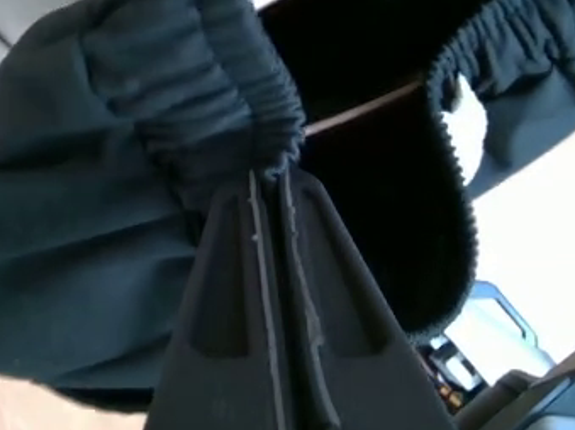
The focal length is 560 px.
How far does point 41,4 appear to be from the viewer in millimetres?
906

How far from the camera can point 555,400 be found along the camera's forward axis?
408 mm

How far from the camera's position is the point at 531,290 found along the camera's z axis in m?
1.304

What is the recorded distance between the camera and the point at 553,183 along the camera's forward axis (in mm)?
1347

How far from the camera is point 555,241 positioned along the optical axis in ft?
4.348

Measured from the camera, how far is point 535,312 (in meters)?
1.290

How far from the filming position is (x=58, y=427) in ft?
3.913

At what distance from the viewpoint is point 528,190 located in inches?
52.77

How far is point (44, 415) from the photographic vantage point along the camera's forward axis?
119.5 cm
